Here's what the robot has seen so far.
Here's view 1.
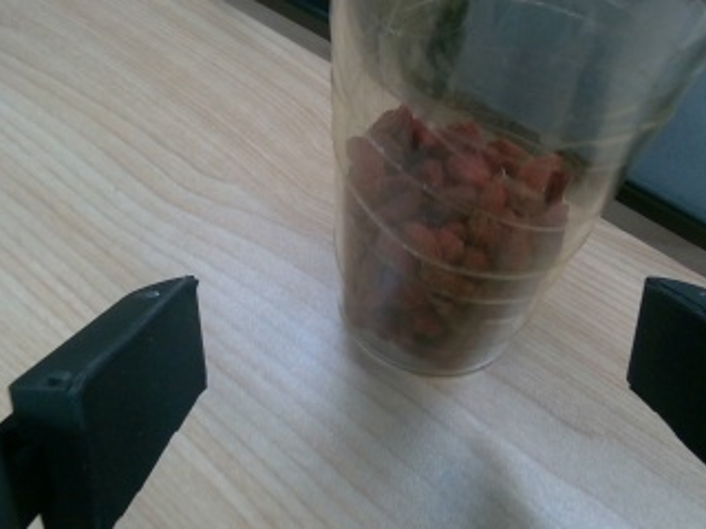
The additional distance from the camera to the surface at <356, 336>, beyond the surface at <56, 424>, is 9.3 cm.
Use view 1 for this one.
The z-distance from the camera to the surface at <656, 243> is 17.9 cm.
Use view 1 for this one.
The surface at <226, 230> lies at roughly 17.9 cm from the camera.
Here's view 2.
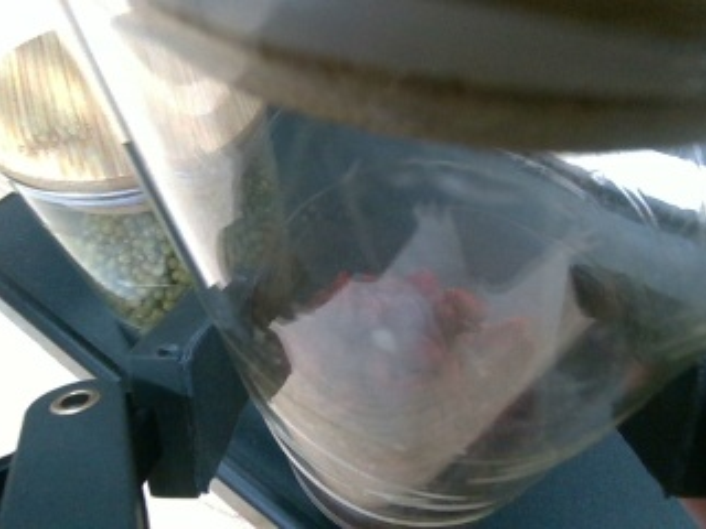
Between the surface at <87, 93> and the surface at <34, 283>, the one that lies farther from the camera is the surface at <34, 283>.
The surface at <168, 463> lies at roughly 7.2 cm from the camera.
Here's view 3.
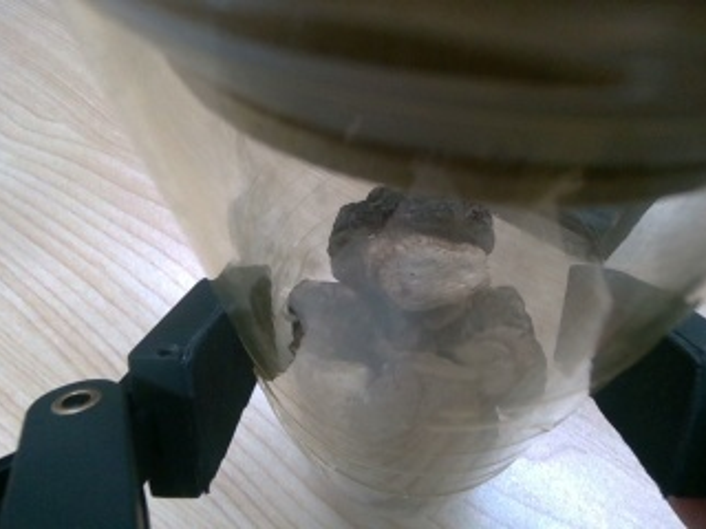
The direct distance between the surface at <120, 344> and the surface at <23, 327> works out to 4.1 cm.
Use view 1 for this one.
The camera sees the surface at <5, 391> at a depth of 14.4 cm.
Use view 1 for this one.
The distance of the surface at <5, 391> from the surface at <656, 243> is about 22.6 cm.
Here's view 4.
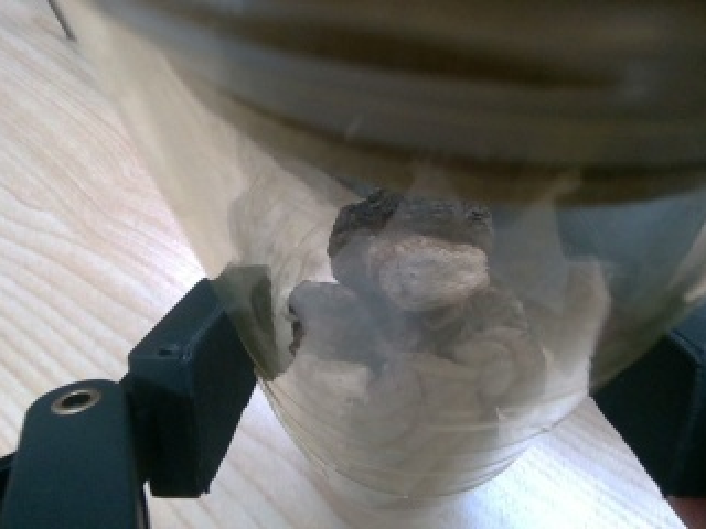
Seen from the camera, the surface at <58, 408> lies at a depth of 6.3 cm.
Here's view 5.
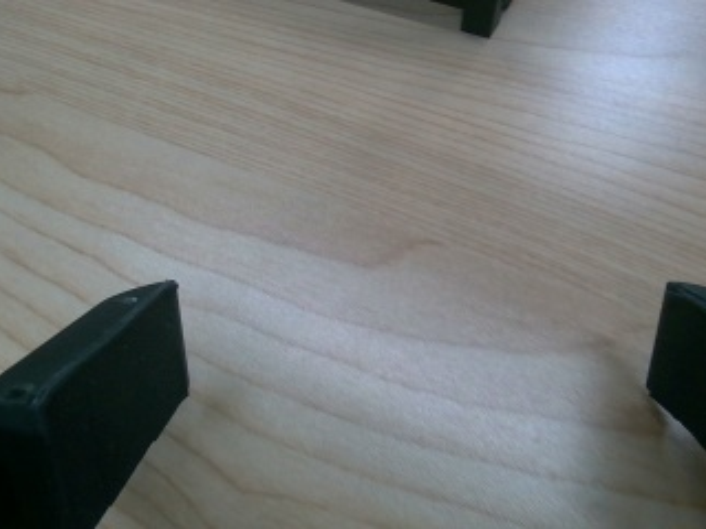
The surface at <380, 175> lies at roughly 12.7 cm from the camera.
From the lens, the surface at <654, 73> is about 13.9 cm away.
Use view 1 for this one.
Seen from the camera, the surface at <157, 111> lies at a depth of 21.5 cm.
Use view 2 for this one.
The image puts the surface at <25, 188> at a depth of 11.7 cm.
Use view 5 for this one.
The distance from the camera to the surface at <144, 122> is 14.3 cm.
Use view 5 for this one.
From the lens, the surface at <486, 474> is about 9.1 cm away.
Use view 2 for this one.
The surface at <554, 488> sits 15.2 cm from the camera.
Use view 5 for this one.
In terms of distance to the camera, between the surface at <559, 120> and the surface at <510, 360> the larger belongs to the surface at <559, 120>.
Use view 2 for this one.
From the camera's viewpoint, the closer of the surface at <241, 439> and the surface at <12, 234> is the surface at <241, 439>.
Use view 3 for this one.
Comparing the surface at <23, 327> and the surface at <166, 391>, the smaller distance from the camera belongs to the surface at <166, 391>.
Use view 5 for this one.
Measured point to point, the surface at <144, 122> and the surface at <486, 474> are 13.1 cm apart.
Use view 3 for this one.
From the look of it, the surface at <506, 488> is 15.7 cm from the camera.
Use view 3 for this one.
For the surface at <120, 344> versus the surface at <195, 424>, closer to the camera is the surface at <195, 424>.
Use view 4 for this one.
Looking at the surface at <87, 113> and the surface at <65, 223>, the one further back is the surface at <87, 113>.
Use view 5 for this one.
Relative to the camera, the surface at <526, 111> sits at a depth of 13.5 cm.
